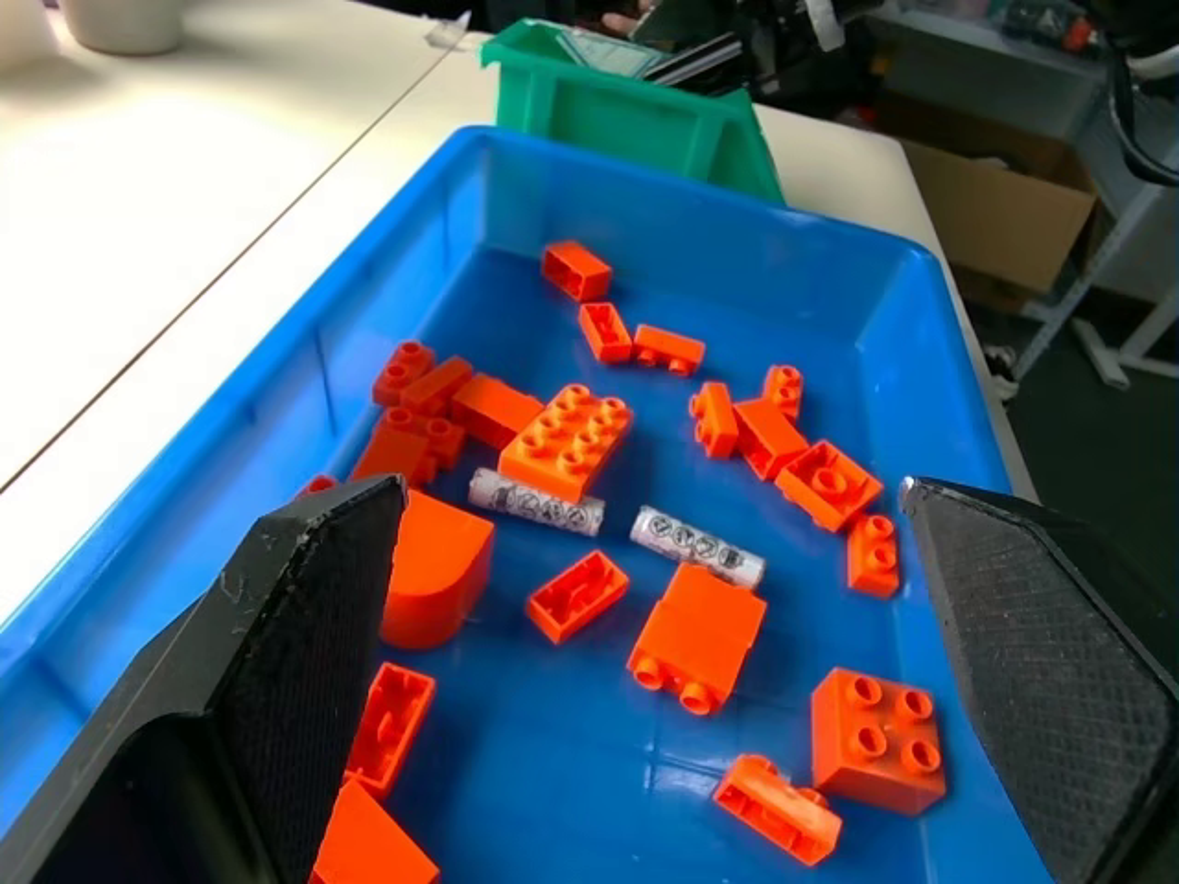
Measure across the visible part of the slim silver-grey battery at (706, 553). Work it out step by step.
Real span ≈ 4.3 cm
Endpoints: (636, 521), (760, 578)
Apparent span = √((760 - 636)² + (578 - 521)²) = 136 px
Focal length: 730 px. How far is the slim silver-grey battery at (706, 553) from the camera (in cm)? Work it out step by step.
Distance = focal length × real span / apparent span = 730 × 4.3 / 136 = 23.1 cm
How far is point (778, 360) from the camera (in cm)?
33.6
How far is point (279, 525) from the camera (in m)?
0.07
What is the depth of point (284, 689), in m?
0.06
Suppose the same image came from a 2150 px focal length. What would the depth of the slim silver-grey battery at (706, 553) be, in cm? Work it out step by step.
Distance = focal length × real span / apparent span = 2150 × 4.3 / 136 = 68.0 cm
